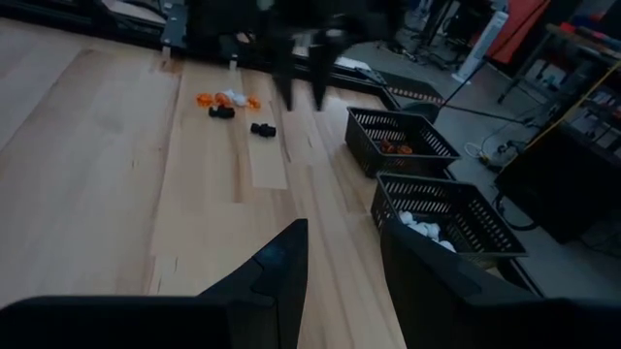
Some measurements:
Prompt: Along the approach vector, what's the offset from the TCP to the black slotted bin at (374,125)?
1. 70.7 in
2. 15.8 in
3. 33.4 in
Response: 2

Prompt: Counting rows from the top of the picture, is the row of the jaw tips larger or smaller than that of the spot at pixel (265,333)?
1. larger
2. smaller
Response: 2

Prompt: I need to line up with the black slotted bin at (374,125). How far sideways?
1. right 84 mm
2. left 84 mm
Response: 1

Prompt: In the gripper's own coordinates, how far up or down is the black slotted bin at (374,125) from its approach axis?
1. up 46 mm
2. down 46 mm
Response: 2

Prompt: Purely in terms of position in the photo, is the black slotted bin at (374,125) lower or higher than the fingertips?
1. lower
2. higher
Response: 2

